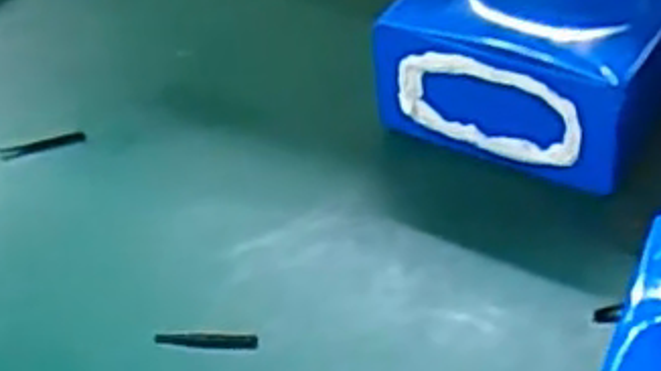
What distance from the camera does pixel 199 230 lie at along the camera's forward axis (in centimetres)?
65.1

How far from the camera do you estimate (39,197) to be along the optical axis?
0.69 m

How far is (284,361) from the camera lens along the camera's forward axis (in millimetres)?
573

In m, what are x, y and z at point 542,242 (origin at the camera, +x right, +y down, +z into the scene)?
(0.105, 0.028, 0.611)

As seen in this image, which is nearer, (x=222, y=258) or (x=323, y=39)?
(x=222, y=258)

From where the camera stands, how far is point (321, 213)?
651 millimetres

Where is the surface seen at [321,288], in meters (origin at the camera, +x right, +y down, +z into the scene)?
(-0.004, 0.051, 0.605)

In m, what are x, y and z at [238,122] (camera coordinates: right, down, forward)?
(-0.054, -0.037, 0.714)

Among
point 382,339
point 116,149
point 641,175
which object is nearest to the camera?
point 382,339

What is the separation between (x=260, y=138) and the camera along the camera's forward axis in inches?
27.69

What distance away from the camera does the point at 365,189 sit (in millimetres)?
664

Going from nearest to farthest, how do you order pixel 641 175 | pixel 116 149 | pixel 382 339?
1. pixel 382 339
2. pixel 641 175
3. pixel 116 149

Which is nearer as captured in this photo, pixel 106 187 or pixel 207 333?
pixel 207 333

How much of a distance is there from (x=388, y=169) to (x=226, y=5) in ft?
0.57

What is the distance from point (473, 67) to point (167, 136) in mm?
190

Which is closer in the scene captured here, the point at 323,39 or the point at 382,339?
the point at 382,339

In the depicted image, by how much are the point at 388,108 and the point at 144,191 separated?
142 millimetres

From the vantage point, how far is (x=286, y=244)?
0.63 m

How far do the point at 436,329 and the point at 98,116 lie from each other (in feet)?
0.86

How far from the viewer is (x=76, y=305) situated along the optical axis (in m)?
0.62

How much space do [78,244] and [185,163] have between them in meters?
0.08

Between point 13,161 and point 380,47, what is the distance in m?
0.22

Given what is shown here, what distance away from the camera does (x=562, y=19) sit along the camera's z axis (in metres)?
0.63
